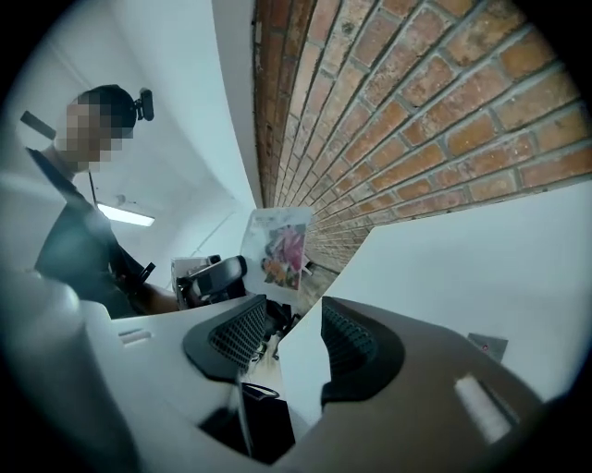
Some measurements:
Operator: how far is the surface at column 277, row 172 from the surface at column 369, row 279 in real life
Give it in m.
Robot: 0.756 meters.
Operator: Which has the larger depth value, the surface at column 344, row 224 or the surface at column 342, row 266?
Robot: The surface at column 342, row 266.
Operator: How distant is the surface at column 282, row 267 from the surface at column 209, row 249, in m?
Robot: 3.161 meters.
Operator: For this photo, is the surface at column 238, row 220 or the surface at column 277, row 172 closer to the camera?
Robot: The surface at column 277, row 172.
